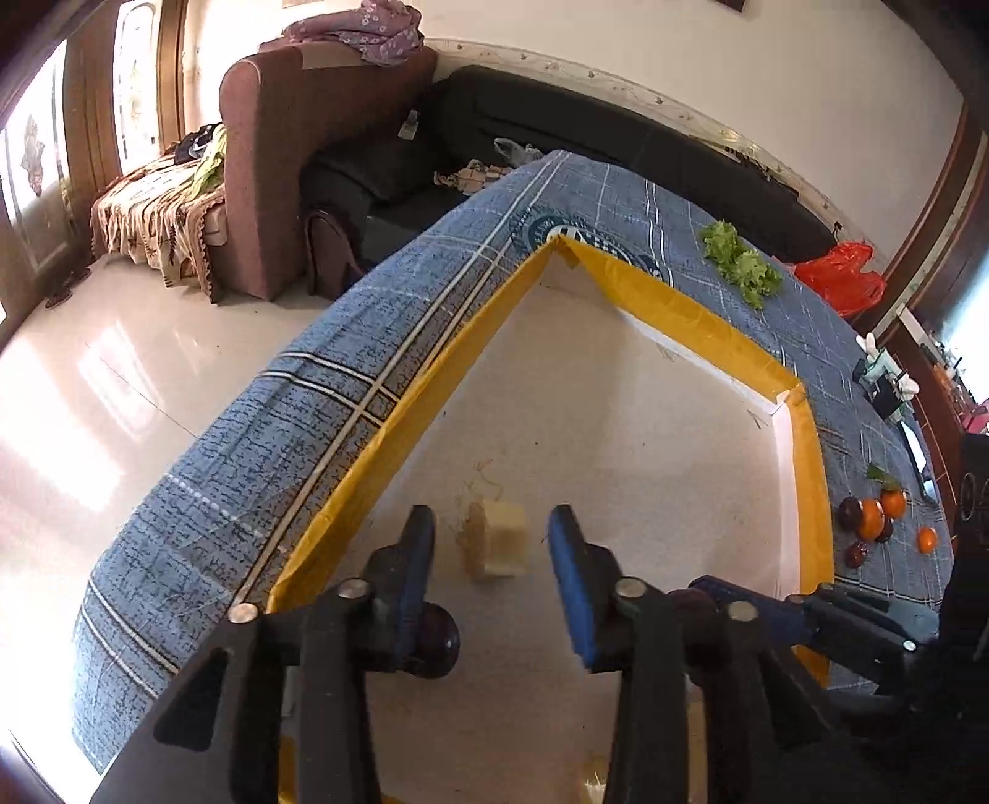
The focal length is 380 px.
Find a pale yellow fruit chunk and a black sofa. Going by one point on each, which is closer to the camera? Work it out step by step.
Pale yellow fruit chunk: at (497, 538), depth ≈ 13.0 cm
Black sofa: at (557, 136), depth ≈ 111.8 cm
Compare the depths: 13.0 < 111.8
Closer: pale yellow fruit chunk
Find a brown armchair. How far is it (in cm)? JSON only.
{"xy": [279, 166], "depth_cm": 82.4}
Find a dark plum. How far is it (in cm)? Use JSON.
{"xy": [437, 639], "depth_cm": 10.6}
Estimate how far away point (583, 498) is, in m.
0.173
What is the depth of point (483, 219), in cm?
30.1
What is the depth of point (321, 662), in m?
0.054
